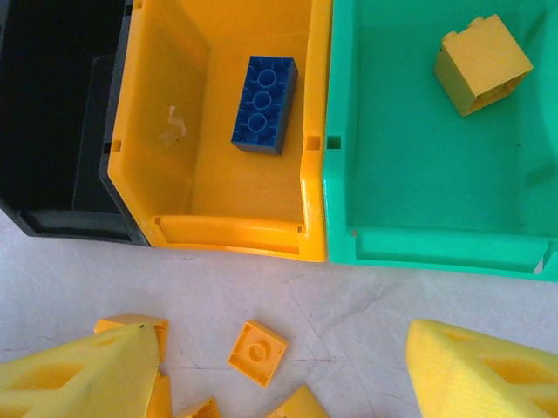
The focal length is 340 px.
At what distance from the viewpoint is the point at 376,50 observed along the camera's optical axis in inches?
9.39

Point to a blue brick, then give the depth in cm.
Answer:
[264,104], 23.7 cm

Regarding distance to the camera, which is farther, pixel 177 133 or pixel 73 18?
pixel 73 18

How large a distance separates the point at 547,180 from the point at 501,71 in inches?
2.51

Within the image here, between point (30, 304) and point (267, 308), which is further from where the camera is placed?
point (30, 304)

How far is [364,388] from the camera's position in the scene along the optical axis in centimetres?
21.5

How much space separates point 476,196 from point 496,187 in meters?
0.012

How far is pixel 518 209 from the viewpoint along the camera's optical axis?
20.2cm

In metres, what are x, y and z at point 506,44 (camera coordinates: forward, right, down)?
(0.187, 0.127, -0.091)

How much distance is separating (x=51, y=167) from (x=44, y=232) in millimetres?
55

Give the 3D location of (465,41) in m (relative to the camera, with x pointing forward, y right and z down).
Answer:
(0.193, 0.108, -0.096)

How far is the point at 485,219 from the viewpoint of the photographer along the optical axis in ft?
0.677

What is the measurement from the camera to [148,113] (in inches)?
8.24

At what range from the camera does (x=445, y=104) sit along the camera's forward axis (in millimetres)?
222

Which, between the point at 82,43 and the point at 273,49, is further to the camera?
the point at 82,43

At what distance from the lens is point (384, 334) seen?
21.6cm

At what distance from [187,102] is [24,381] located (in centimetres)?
21.6

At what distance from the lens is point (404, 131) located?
22.6 centimetres
